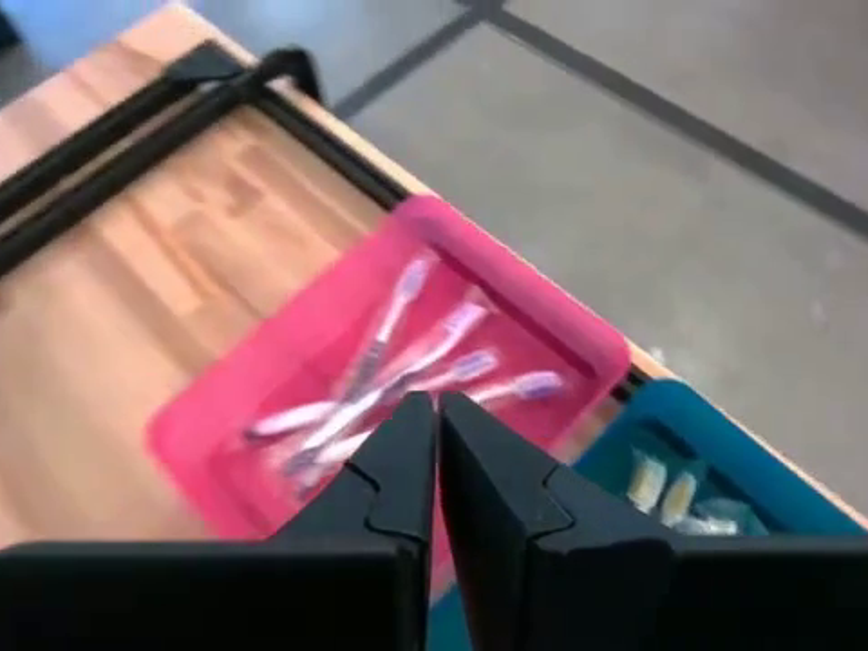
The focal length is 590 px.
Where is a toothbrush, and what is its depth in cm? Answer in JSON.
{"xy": [415, 273], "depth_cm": 42.0}
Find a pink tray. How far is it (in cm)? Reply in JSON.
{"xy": [281, 371], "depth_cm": 41.6}
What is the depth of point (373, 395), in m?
0.388
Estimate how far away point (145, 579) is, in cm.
3.5
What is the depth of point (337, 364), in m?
0.429
